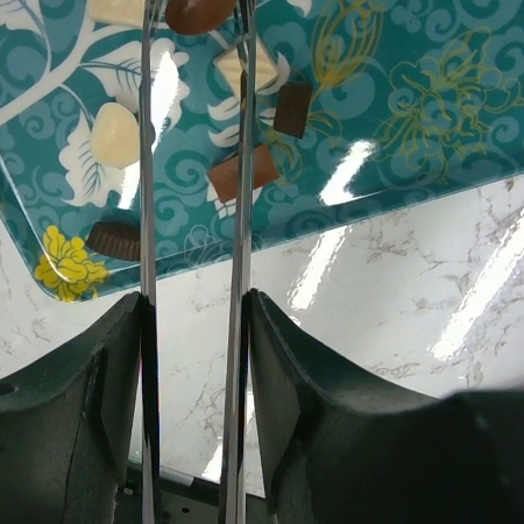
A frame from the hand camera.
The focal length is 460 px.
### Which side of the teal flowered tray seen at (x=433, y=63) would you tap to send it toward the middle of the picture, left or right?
right

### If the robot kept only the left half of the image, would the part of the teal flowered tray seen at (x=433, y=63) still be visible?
no

